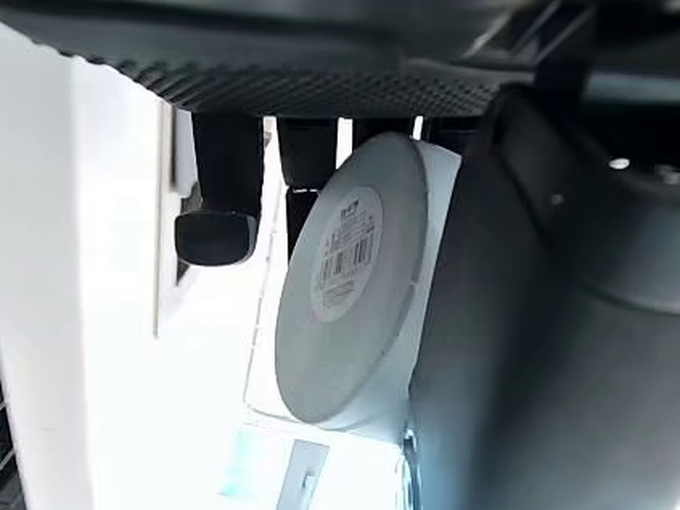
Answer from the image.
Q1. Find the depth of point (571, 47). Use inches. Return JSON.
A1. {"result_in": 1.9}

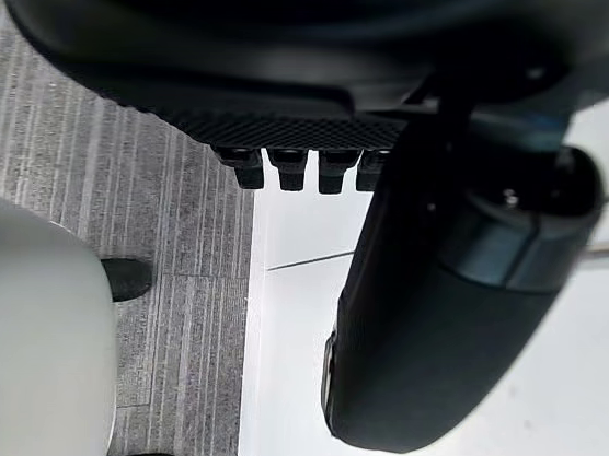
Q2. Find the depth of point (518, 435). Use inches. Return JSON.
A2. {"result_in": 5.6}

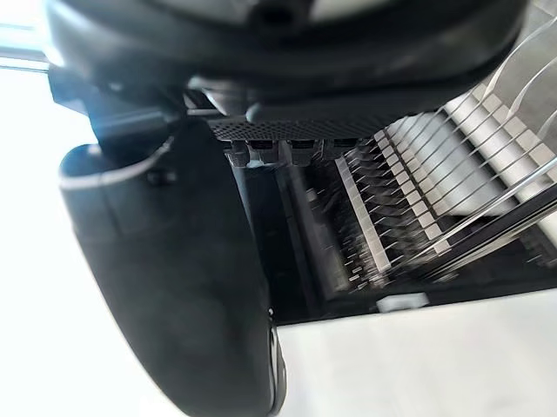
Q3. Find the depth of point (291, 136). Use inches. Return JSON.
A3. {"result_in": 3.4}

